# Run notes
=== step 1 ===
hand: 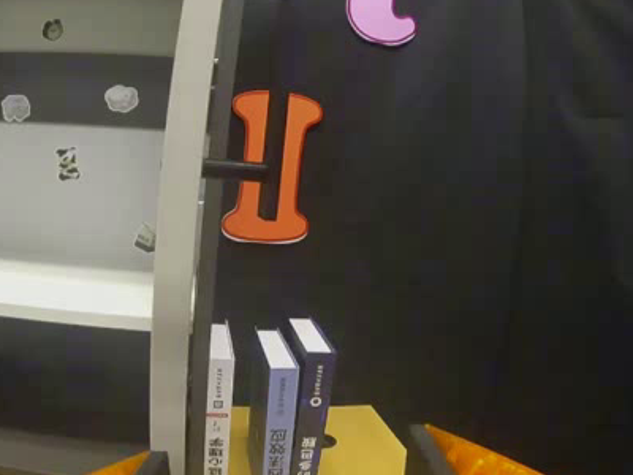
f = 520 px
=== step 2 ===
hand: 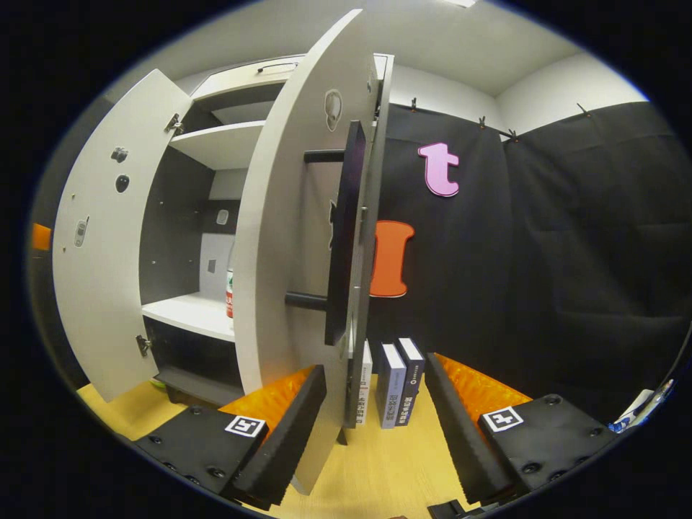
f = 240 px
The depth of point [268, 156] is 10.5 cm.
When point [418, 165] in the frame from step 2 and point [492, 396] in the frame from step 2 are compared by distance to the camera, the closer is point [492, 396] in the frame from step 2.
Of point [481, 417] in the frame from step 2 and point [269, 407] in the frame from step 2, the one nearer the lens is point [481, 417] in the frame from step 2.
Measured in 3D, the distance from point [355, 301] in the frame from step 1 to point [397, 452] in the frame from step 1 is 33.0 cm.
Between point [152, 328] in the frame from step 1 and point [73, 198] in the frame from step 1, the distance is 54.7 cm.
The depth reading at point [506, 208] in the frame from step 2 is 81.1 cm.
